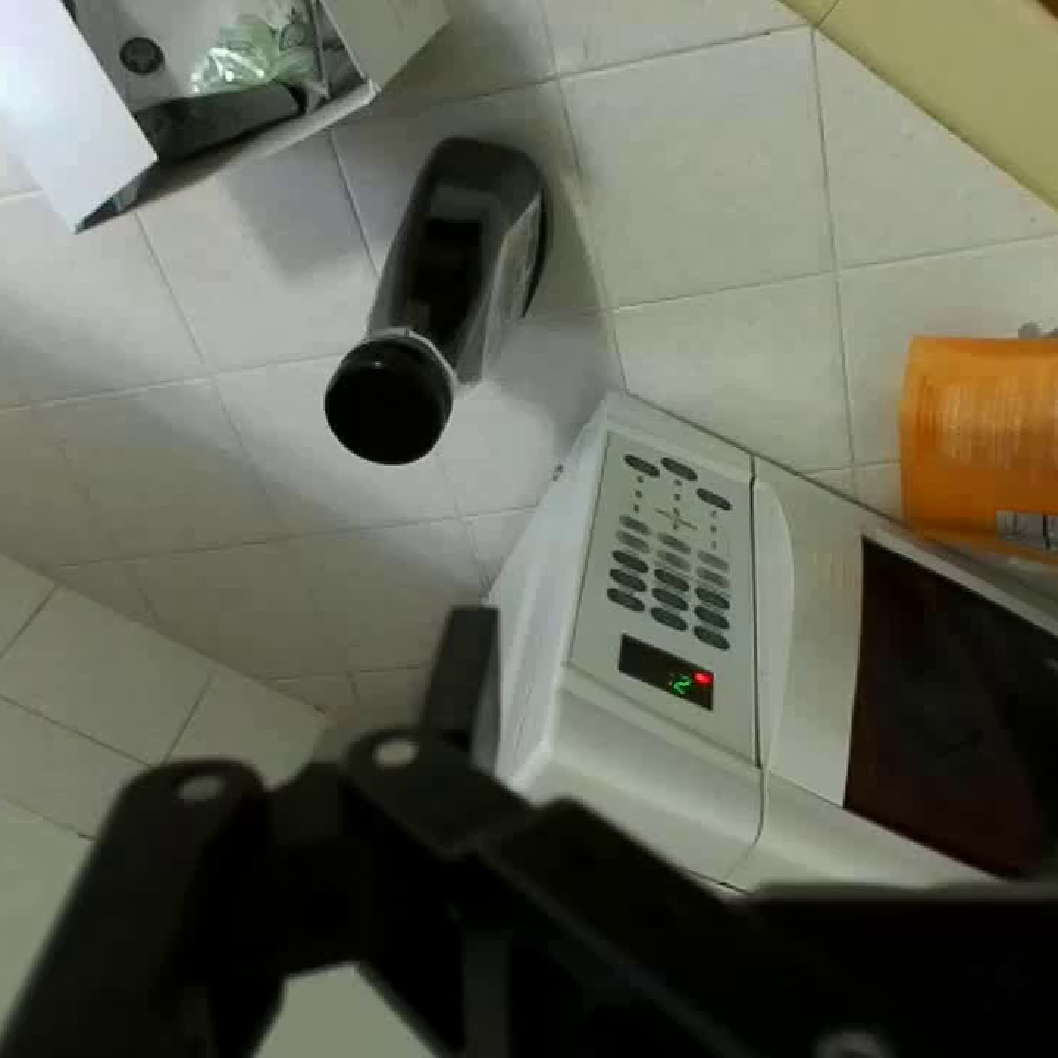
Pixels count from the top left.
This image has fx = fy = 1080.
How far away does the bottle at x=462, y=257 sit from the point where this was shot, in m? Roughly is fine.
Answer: 0.41 m
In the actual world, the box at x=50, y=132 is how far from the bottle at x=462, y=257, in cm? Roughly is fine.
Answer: 15 cm
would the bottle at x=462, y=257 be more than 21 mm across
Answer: Yes
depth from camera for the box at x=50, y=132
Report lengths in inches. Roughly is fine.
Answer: 15 in
